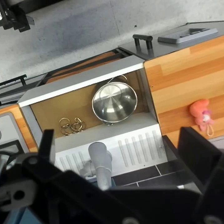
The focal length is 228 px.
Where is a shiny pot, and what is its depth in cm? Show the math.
Pixel: (115, 101)
Endpoints: (95, 115), (133, 89)
Size in the image = sqrt((133 - 95)**2 + (115 - 89)**2) = 46 px
Actual size ~ 12.2 cm
Depth = focal length * actual size / size in the image = 228 * 12.2 / 46 = 60.5 cm
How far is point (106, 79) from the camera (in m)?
0.579
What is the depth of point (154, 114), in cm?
60.5
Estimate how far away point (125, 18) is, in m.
1.019
